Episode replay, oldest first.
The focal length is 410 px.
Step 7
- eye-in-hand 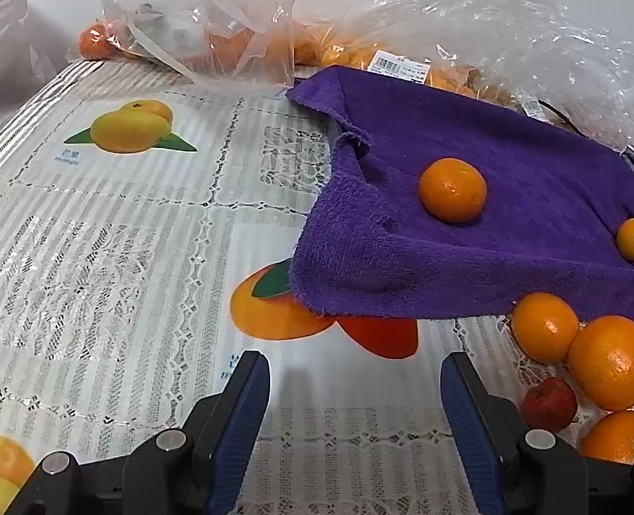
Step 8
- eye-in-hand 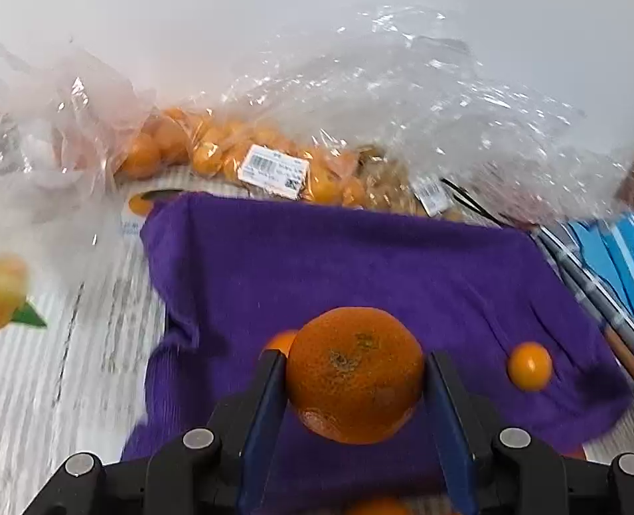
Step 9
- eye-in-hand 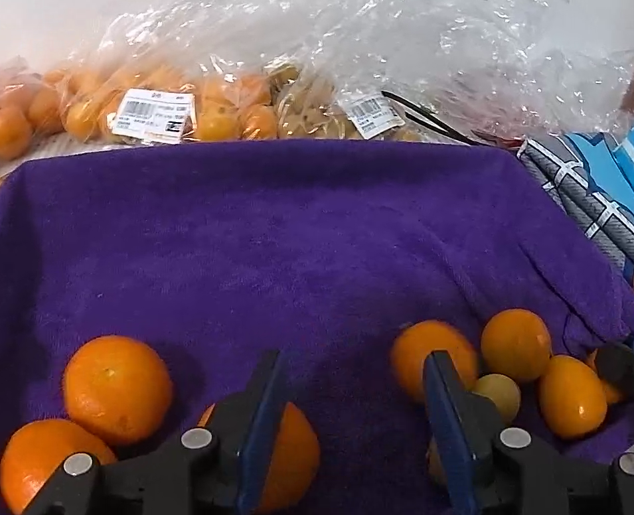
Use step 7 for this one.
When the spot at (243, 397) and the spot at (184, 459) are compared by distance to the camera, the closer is the spot at (184, 459).
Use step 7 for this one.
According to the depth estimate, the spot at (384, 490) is 12 cm from the camera.
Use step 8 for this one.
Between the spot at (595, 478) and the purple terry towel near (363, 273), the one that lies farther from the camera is the purple terry towel near (363, 273).
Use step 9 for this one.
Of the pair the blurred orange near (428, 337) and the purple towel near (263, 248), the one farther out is the purple towel.
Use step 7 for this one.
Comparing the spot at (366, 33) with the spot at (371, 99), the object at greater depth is the spot at (366, 33).
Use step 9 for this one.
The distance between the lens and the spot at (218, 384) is 16 cm.
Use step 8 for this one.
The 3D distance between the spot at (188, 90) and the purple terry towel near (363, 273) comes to 26 cm.
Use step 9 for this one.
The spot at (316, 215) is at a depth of 24 cm.
